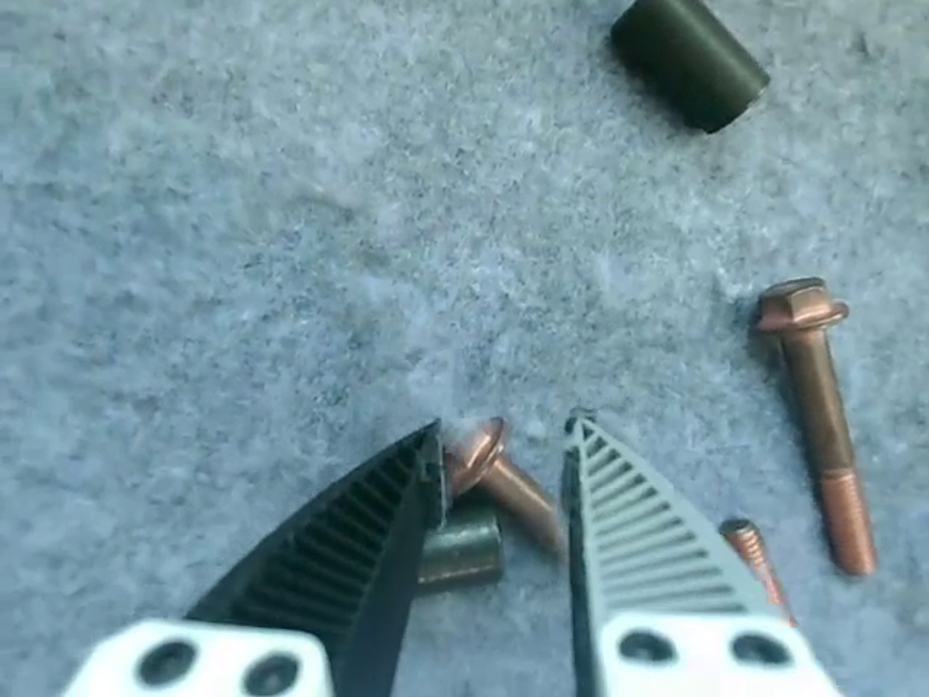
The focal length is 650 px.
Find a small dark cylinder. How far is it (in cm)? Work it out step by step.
Position in the image: (462, 552)
Edge pixels: (450, 511), (463, 585)
Apparent size = √((463 − 450)² + (585 − 511)²) = 75 px
Real size ≈ 1.5 cm
Distance = focal length × real size ÷ apparent size = 650 × 1.5 ÷ 75 = 13.0 cm
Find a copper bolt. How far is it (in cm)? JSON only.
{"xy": [741, 530], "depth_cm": 15.5}
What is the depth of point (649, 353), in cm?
15.6
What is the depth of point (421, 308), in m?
0.145
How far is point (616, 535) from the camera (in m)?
0.085
